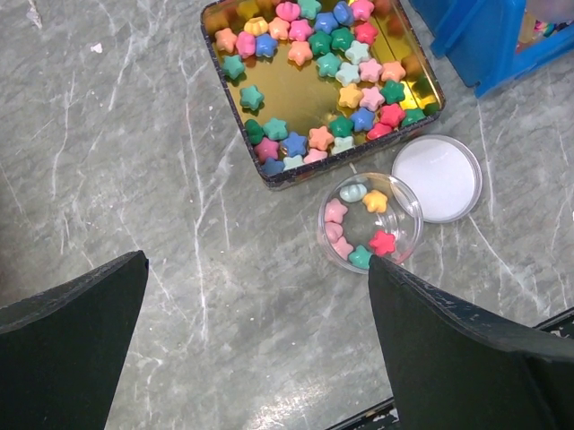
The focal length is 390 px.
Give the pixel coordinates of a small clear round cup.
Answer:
(407, 210)

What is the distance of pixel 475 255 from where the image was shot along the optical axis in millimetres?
371

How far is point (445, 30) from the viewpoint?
36.5 centimetres

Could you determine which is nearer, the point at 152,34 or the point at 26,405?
the point at 26,405

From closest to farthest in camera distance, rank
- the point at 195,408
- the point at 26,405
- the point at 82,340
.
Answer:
the point at 26,405
the point at 82,340
the point at 195,408

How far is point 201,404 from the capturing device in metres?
0.348

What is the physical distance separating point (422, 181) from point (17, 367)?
1.184 feet

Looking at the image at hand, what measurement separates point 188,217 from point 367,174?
0.563 ft

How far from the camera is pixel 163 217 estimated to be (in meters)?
0.369

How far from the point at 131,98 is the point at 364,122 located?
23.3 cm

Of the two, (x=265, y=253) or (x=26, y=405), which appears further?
(x=265, y=253)

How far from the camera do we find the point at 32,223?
36.6cm

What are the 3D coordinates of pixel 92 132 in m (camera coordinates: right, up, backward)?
(-0.195, 0.083, -0.379)

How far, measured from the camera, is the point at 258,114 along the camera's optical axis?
37.9cm

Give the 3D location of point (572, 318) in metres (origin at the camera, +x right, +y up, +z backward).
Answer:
(0.264, -0.096, -0.365)

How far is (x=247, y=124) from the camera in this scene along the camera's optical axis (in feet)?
1.173

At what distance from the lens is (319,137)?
0.362 m

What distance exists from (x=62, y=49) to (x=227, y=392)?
1.250 ft
